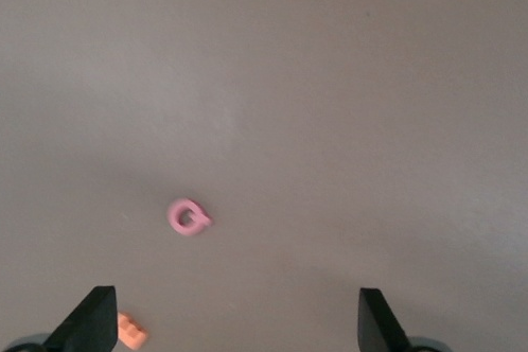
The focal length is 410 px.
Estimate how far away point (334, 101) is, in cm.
38.7
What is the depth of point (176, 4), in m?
0.41
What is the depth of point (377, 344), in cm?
12.2
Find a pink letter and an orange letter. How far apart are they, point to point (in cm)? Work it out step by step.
Pink letter: at (188, 216), depth ≈ 39.9 cm
Orange letter: at (132, 332), depth ≈ 39.6 cm
Gap in the image plane ≈ 12.4 cm
Depth gap = 39.9 - 39.6 = 0.3 cm
Straight-line distance = √(gap in the image plane² + depth gap²) = √(12.4² + 0.3²) = 12.4 cm
